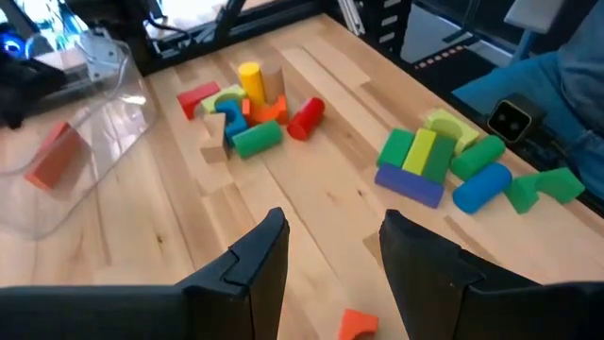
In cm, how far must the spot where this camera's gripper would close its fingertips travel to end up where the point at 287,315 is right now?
21.1

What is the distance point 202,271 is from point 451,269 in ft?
0.172

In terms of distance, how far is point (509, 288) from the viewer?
0.057 metres

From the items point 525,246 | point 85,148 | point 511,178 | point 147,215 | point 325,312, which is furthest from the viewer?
point 85,148

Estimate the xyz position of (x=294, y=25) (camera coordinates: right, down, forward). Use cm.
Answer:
(-2.0, -28.8, 59.7)

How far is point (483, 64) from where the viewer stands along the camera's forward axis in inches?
70.83

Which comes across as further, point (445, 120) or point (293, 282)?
point (445, 120)

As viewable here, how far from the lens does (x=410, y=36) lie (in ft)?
6.695

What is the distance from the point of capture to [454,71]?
1778 millimetres

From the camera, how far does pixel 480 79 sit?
693mm

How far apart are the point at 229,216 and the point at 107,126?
0.675 ft

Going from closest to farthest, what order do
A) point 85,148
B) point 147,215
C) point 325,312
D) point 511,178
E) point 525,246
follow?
1. point 325,312
2. point 525,246
3. point 511,178
4. point 147,215
5. point 85,148

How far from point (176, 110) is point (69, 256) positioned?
0.790 ft

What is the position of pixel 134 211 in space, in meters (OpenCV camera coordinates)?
(-0.205, 0.046, 0.364)

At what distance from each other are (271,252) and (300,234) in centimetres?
26.3

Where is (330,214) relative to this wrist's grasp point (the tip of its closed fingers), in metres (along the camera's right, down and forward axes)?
(0.019, 0.028, 0.236)

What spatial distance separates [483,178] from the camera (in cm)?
32.8

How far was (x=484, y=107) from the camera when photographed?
2.037ft

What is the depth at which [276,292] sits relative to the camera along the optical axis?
83 mm

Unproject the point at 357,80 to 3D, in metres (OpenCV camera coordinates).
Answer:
(0.083, -0.147, 0.486)

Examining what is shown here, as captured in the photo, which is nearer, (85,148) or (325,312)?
(325,312)

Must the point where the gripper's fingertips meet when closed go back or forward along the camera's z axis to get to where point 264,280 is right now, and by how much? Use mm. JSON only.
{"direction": "back", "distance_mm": 41}

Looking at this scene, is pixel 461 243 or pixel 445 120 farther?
pixel 445 120

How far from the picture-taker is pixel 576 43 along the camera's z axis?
62.9cm

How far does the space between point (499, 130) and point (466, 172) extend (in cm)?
8.9

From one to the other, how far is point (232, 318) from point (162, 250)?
1.057 ft

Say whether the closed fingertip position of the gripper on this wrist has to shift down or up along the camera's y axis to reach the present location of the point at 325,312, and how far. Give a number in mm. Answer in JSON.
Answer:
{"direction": "down", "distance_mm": 111}
